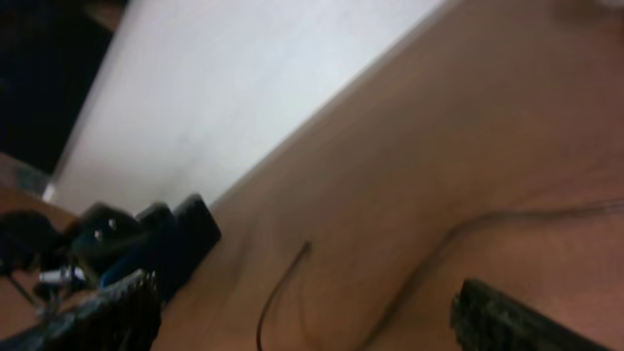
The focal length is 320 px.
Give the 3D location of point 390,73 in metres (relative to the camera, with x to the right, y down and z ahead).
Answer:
(0.135, -0.167, 0.524)

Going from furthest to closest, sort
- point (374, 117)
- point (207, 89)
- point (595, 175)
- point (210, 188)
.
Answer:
point (210, 188)
point (207, 89)
point (374, 117)
point (595, 175)

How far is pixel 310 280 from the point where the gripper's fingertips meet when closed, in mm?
304

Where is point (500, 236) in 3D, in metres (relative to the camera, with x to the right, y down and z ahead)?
(0.145, 0.047, 0.238)

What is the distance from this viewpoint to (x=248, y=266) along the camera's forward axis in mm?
531

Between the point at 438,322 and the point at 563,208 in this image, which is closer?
the point at 563,208

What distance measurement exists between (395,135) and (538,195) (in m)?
0.203

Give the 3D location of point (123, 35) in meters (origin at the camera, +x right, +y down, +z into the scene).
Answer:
(-0.355, -0.265, 0.599)

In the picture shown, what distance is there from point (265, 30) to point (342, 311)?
482 millimetres

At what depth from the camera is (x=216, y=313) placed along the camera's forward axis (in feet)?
1.714

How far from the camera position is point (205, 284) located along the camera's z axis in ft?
2.083

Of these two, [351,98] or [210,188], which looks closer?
[351,98]

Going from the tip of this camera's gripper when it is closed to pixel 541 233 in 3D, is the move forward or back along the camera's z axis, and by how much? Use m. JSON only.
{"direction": "forward", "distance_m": 0.123}

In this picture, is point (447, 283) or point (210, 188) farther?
point (210, 188)

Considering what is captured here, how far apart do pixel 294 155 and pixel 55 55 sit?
0.582 m

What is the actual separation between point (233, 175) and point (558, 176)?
2.340ft

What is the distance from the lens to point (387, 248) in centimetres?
31.8

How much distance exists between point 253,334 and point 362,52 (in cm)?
49.6

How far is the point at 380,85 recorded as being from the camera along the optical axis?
527mm

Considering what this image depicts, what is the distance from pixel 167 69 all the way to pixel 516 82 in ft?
1.983

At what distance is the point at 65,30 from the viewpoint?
655 mm

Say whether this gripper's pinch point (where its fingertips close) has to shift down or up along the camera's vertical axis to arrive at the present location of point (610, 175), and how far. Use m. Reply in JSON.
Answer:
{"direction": "up", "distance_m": 0.034}

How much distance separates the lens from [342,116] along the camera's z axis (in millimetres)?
576

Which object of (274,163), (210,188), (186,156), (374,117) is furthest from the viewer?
(210,188)

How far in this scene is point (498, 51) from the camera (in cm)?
35.3

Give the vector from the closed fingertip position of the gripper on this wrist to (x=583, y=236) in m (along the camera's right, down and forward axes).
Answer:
(0.175, 0.005, 0.104)

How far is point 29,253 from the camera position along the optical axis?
1.260ft
